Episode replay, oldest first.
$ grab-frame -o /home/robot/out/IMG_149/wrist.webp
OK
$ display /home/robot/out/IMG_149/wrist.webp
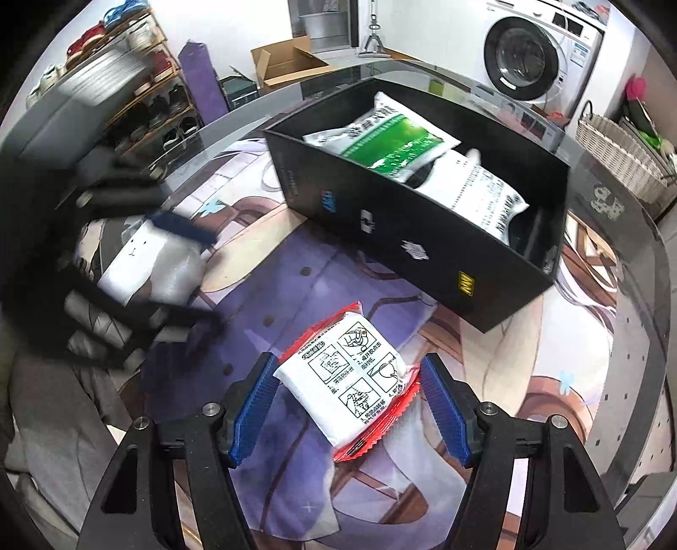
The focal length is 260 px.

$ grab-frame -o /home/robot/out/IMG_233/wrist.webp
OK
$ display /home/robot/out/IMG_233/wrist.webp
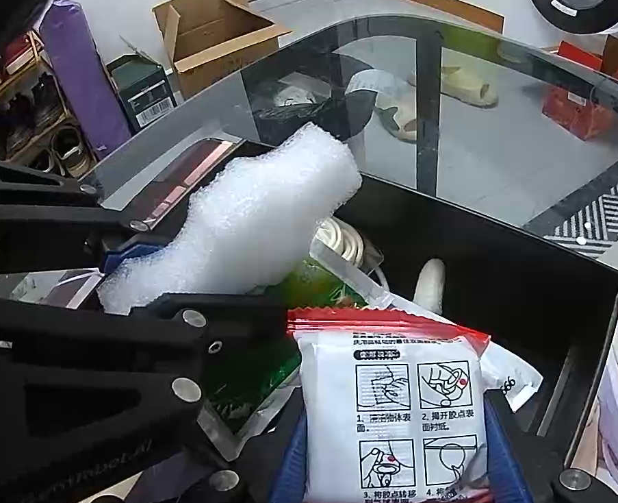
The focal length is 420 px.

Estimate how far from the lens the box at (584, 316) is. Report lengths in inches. 5.0
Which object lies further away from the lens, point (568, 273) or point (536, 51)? point (536, 51)
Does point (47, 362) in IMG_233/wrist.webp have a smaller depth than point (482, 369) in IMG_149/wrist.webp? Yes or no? Yes
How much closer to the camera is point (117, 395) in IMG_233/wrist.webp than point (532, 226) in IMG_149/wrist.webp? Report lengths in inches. 2.9
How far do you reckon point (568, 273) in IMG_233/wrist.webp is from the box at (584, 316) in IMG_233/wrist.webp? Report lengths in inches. 0.8
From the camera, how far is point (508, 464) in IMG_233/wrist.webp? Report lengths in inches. 3.0
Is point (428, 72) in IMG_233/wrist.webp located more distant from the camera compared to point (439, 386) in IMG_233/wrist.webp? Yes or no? Yes
